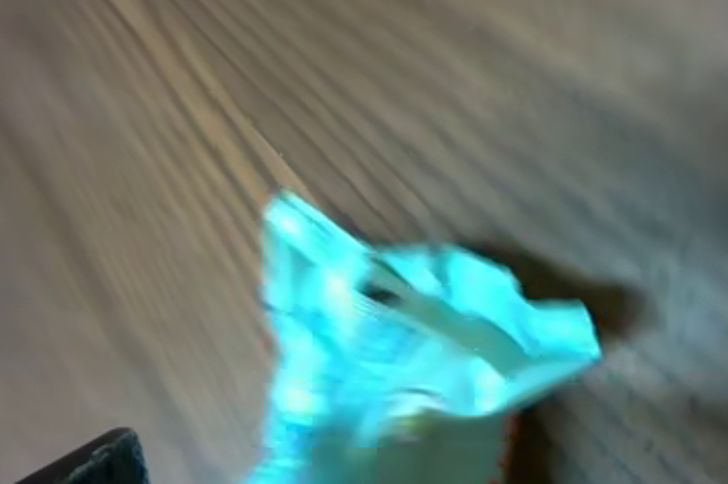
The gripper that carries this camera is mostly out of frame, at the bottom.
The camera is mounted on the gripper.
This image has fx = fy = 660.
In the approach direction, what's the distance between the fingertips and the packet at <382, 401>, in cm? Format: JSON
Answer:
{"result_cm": 2.4}
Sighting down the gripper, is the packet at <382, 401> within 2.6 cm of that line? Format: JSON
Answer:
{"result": true}
